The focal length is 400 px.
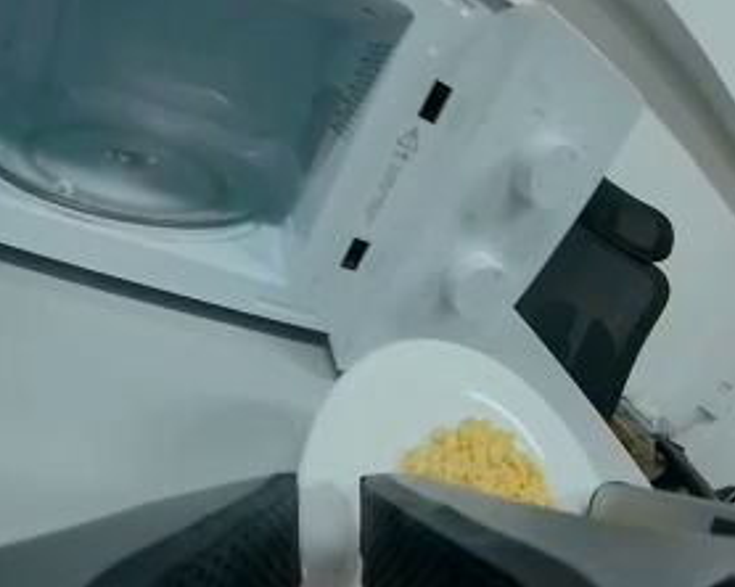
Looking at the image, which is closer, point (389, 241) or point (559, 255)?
point (389, 241)

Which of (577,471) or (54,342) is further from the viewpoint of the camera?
(54,342)

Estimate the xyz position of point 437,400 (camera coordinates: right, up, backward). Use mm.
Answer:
(26, -39, -145)

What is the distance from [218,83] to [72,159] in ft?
0.681

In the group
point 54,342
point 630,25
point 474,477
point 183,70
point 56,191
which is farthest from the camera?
point 630,25

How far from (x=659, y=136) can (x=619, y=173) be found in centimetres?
18.8

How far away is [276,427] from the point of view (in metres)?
0.220

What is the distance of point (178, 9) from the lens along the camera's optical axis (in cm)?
33.8

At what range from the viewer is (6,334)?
165 millimetres

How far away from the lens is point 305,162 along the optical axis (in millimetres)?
306

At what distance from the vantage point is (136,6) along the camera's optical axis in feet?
1.059

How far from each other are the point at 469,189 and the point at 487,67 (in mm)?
65

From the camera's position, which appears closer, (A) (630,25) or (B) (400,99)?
(B) (400,99)

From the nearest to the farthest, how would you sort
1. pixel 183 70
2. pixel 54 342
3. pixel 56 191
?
pixel 54 342, pixel 56 191, pixel 183 70

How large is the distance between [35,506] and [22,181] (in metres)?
0.193

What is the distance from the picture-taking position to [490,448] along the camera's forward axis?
0.144 m

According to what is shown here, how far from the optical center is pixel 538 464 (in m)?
0.151

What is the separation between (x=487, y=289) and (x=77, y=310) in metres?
0.246

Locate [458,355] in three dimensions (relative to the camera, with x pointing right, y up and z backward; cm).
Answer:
(3.6, -2.5, -15.6)

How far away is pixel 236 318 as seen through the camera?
28.0 centimetres

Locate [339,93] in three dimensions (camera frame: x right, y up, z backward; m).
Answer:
(-0.019, 0.146, -0.273)

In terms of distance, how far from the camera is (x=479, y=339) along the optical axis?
0.278 m

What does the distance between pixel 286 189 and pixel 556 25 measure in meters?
0.240
